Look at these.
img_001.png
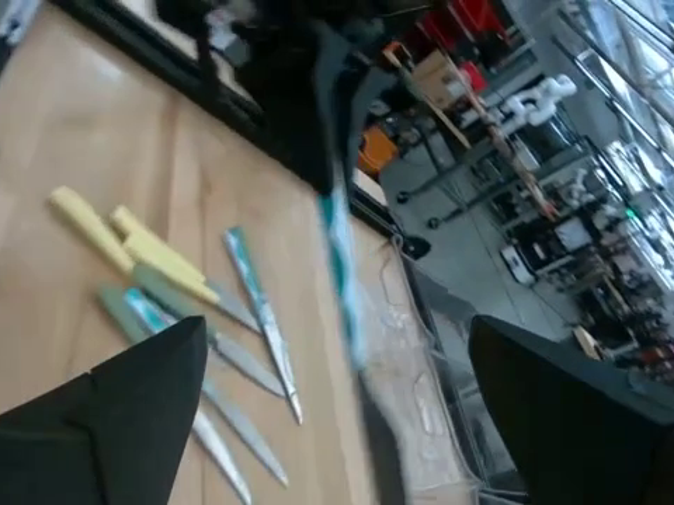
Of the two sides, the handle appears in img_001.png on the left.
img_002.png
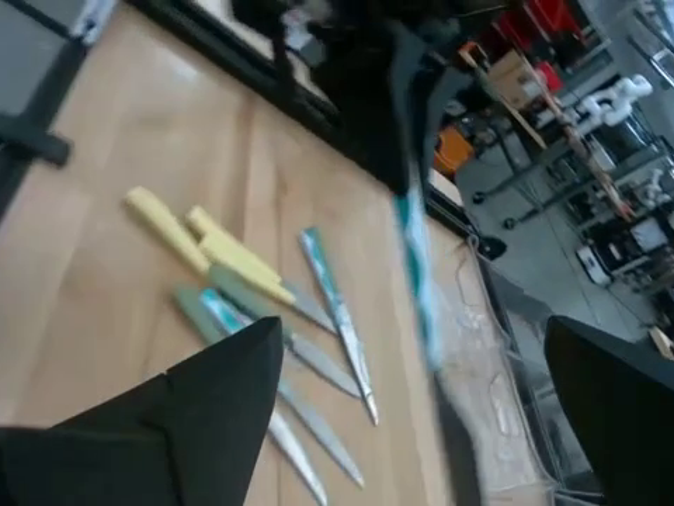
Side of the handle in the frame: left.
